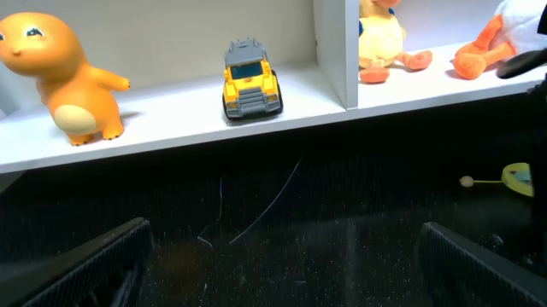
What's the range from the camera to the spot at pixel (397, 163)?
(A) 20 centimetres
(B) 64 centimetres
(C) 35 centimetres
C
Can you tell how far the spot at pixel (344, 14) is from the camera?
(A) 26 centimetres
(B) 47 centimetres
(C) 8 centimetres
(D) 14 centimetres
A
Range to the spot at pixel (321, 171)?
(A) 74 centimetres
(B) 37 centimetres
B
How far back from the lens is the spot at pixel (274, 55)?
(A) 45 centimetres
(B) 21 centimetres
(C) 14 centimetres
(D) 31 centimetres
A
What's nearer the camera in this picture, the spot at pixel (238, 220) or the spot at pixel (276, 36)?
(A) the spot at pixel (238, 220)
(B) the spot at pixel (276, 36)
A
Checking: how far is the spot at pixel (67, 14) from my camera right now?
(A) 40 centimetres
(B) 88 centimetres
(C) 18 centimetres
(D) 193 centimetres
A
